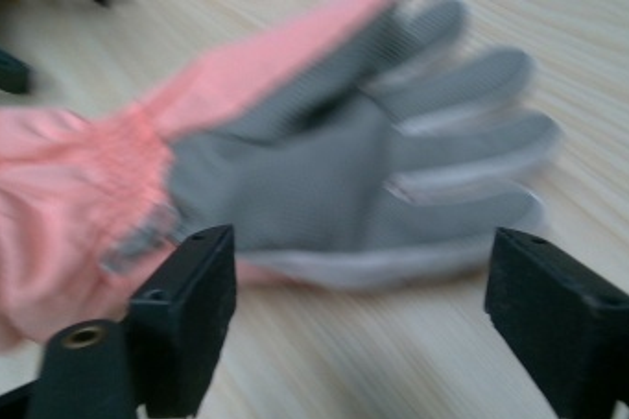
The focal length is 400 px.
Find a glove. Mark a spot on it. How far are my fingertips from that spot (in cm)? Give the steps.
Where the fingertips would meet: at (353, 244), depth ≈ 11.2 cm
Glove: at (69, 203), depth ≈ 12.3 cm
Ahead = object depth - fingertip depth = 12.3 - 11.2 = 1.1 cm
Right of the fingertips ≈ -8.7 cm
Down from the fingertips ≈ -1.2 cm
Distance = √(ahead² + right² + down²) = √(1.1² + (-8.7)² + (-1.2)²) = 8.9 cm
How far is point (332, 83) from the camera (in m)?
0.142
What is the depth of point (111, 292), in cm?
11.0
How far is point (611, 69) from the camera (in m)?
0.197
